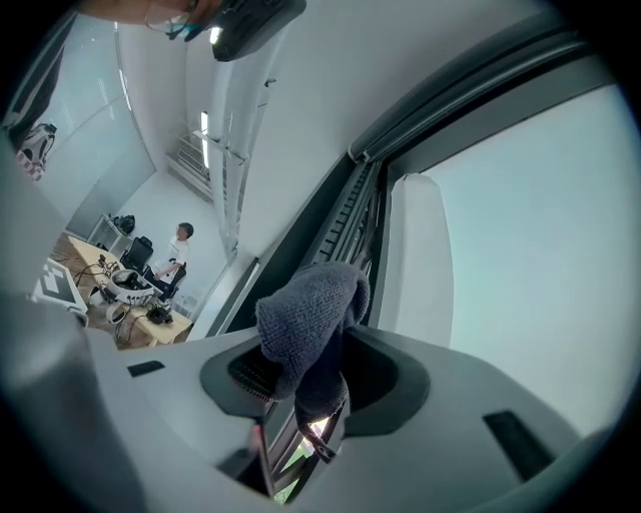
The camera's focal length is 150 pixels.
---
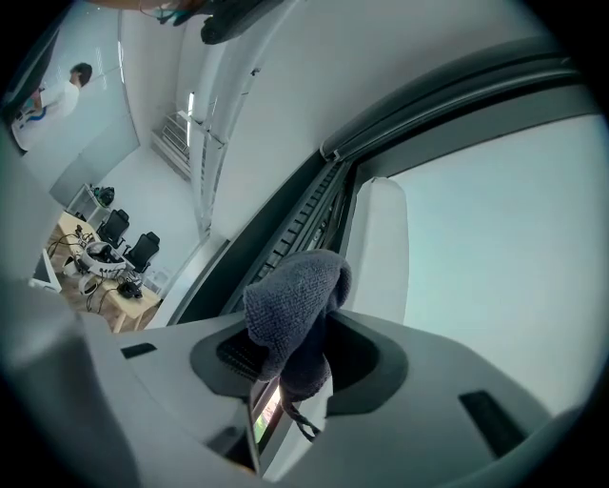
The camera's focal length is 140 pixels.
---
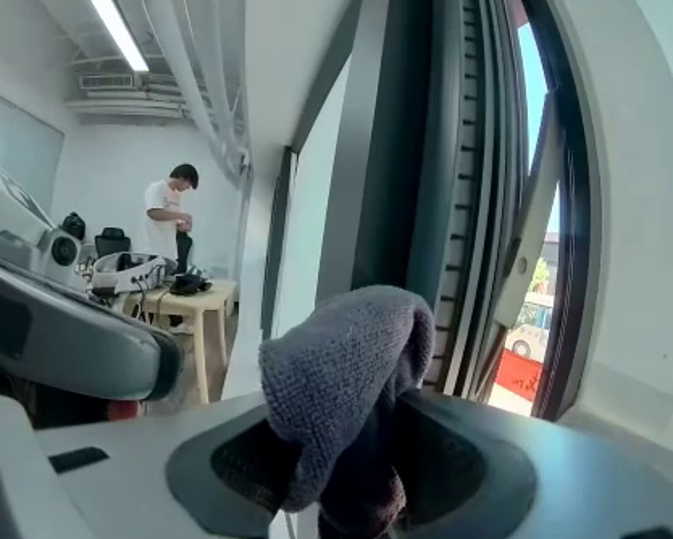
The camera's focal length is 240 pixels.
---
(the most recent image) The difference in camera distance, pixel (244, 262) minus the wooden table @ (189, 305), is 57 inches.
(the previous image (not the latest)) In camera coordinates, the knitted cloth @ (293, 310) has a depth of 3 inches.
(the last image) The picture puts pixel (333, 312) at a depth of 3 inches.
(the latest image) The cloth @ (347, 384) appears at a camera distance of 3 inches.
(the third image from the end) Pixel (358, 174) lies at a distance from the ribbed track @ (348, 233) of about 4 inches.
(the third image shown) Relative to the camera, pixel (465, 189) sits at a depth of 4 inches.
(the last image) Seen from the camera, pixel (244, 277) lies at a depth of 99 inches.
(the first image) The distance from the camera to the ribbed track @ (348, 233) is 7 inches.
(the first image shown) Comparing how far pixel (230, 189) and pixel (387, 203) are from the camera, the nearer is pixel (387, 203).
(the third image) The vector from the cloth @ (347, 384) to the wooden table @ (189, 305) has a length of 48 inches.
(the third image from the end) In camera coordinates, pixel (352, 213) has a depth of 7 inches.
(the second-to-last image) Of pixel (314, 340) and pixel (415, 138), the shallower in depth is pixel (314, 340).
